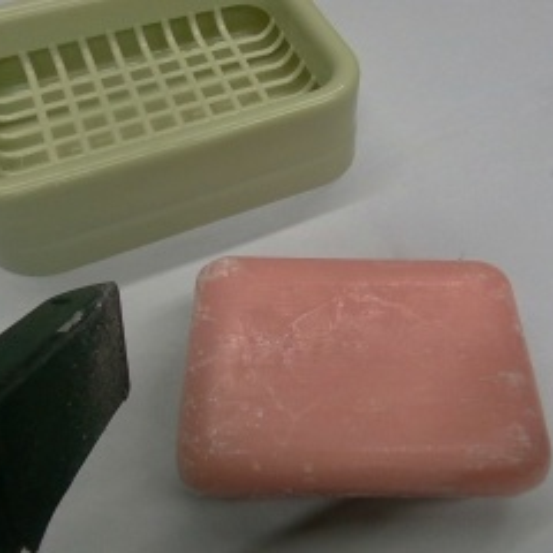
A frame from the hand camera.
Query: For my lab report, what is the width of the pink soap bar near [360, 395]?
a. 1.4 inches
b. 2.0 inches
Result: b. 2.0 inches
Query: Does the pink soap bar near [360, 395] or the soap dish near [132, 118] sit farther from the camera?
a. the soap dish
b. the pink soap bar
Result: a. the soap dish
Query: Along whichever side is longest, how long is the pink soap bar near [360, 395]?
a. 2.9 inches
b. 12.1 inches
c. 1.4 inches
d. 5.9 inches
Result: a. 2.9 inches
